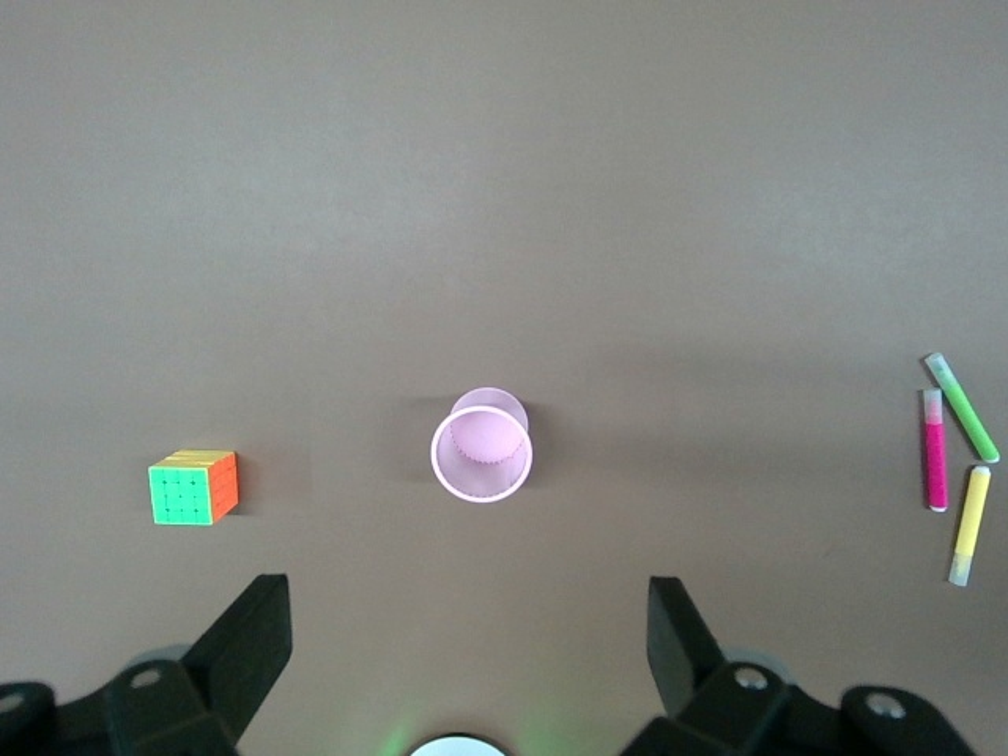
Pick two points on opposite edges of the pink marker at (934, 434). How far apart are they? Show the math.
Actual size ≈ 13.0 cm
Edges: (932, 388), (938, 510)
Apparent size = √((938 - 932)² + (510 - 388)²) = 122 px
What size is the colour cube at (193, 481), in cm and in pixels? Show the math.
Actual size ≈ 7.7 cm
Edges: (193, 451), (193, 523)
Apparent size = 523 - 451 = 72 px
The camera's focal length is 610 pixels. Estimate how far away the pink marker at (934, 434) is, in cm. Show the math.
Distance = focal length × actual size / apparent size = 610 × 13.0 / 122 = 65.0 cm
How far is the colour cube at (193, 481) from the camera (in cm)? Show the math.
Distance = focal length × actual size / apparent size = 610 × 7.7 / 72 = 65.2 cm
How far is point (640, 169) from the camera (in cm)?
59.1
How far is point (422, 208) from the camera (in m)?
0.606
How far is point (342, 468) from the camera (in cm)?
65.9
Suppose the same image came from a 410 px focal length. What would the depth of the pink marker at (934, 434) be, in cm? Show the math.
Distance = focal length × actual size / apparent size = 410 × 13.0 / 122 = 43.7 cm
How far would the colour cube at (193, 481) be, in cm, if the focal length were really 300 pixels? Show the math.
Distance = focal length × actual size / apparent size = 300 × 7.7 / 72 = 32.1 cm
